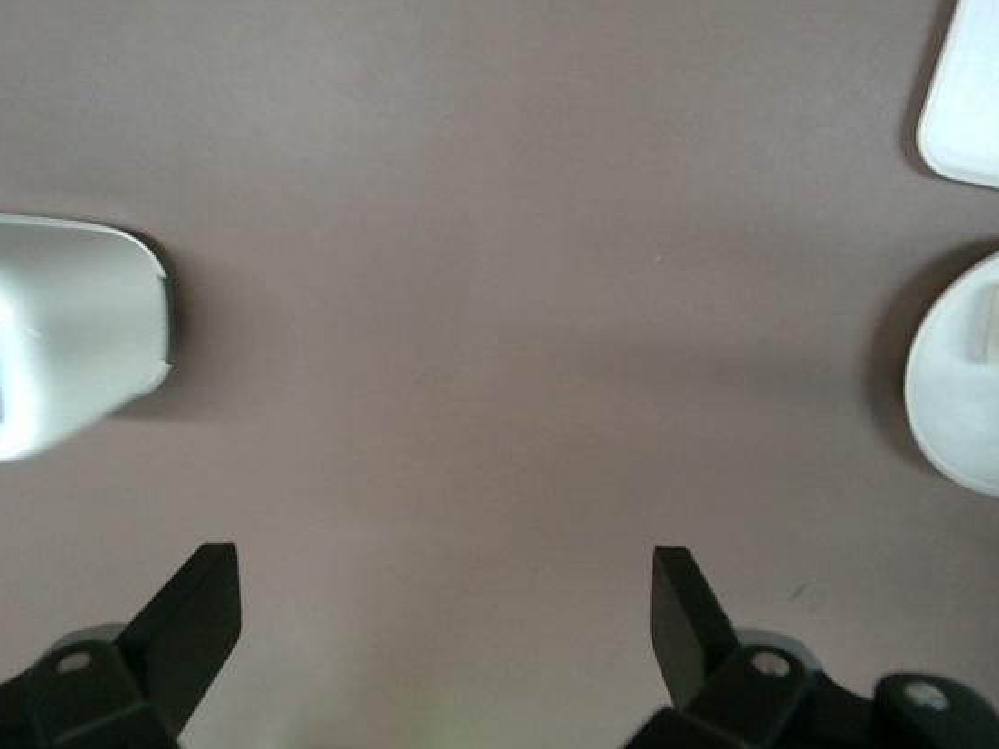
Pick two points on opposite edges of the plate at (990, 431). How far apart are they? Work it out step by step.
Actual size ≈ 18.2 cm
Edges: (983, 261), (983, 493)
Size in pixels = 493 − 261 = 232 px
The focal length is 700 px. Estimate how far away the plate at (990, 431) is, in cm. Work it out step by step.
Depth = focal length × actual size ÷ size in pixels = 700 × 18.2 ÷ 232 = 54.9 cm
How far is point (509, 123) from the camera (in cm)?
51.4
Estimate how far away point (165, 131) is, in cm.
52.6
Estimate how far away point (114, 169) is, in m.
0.53
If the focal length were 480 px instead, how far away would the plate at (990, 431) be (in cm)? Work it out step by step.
Depth = focal length × actual size ÷ size in pixels = 480 × 18.2 ÷ 232 = 37.7 cm
